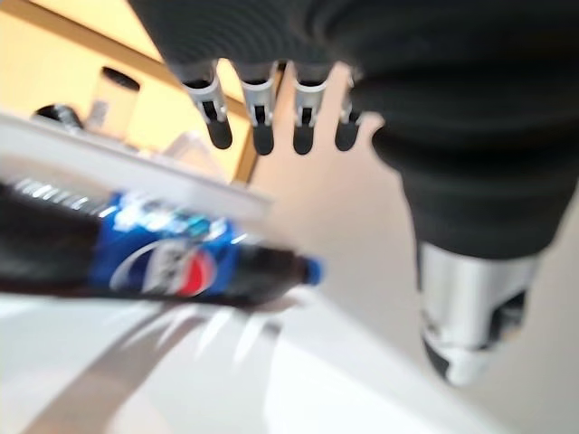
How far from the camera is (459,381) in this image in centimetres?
7.0

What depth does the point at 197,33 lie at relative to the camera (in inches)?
2.61

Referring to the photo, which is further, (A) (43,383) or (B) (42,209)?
(B) (42,209)

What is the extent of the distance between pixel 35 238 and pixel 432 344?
17.9cm

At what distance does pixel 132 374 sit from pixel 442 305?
11.7 centimetres

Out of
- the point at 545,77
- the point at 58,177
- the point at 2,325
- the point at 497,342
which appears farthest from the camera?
the point at 58,177

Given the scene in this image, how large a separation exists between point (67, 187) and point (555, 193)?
20.5 cm

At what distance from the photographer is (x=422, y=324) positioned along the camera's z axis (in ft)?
0.228

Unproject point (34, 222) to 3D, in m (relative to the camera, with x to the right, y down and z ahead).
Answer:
(-0.130, -0.005, 0.142)

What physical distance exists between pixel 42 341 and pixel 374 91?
15.3cm

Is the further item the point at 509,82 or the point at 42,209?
the point at 42,209

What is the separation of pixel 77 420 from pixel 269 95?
14.9 cm

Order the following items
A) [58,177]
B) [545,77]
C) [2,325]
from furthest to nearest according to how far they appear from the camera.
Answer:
[58,177], [2,325], [545,77]

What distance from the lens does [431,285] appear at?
64 mm

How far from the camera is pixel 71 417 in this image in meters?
0.086

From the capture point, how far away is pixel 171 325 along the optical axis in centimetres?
15.9

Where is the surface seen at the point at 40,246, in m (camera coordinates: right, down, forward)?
(-0.128, 0.006, 0.143)

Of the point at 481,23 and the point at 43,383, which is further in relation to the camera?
the point at 43,383

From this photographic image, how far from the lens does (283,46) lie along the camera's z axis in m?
0.064

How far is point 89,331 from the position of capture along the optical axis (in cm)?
13.4

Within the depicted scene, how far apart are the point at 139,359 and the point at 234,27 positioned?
0.130 meters

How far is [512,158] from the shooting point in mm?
47

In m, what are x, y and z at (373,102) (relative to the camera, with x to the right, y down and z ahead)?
(0.015, -0.025, 0.055)
